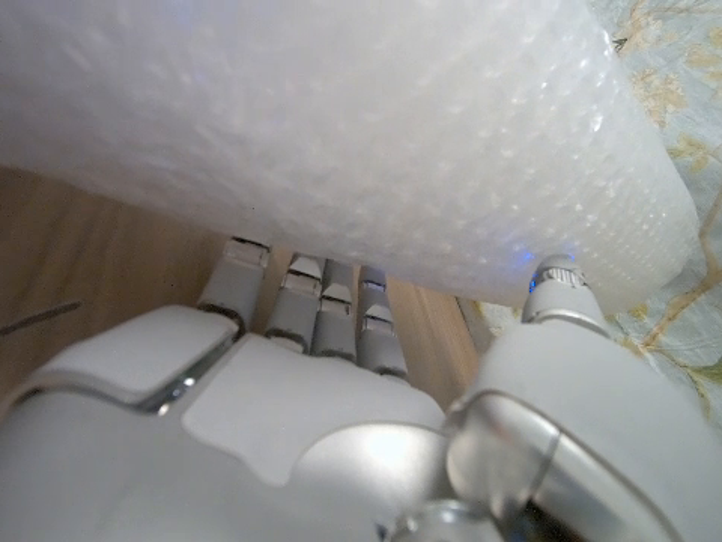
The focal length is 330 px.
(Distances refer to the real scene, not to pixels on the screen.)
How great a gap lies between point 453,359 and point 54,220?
36.1cm

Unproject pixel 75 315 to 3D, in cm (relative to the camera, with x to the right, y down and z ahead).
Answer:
(-8.7, 1.3, 10.2)

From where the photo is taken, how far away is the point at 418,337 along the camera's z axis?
33.1 cm

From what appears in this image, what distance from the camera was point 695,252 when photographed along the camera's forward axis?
35.9 centimetres

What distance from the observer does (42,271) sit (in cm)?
10.1

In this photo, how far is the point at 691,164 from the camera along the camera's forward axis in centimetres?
37.7

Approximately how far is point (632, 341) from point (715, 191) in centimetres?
17.0

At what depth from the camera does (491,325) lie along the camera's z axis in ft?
1.545

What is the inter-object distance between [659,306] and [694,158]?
159mm

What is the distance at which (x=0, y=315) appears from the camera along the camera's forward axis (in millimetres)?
89

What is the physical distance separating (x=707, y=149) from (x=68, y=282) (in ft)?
1.856

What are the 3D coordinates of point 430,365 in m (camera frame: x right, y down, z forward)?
(0.069, 0.085, 0.323)

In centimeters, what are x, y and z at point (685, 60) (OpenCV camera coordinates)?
(41.5, -24.7, 43.2)

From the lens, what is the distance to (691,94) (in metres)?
0.410

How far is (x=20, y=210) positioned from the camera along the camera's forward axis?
105 millimetres

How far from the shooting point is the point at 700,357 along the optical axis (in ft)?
1.105
